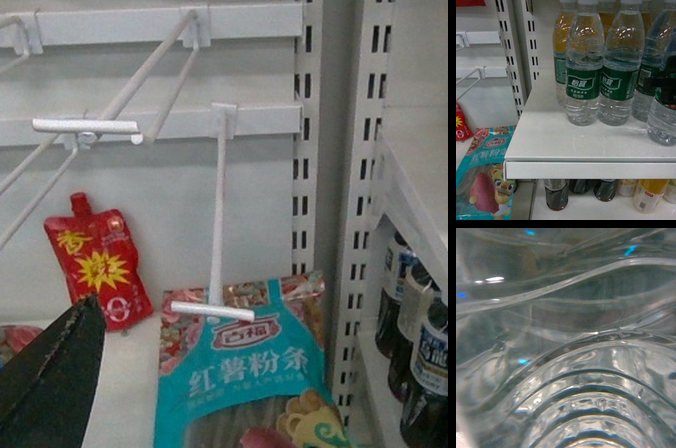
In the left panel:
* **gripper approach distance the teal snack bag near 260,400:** 26.2 centimeters.
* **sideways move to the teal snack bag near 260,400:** Left 2.0 centimeters.
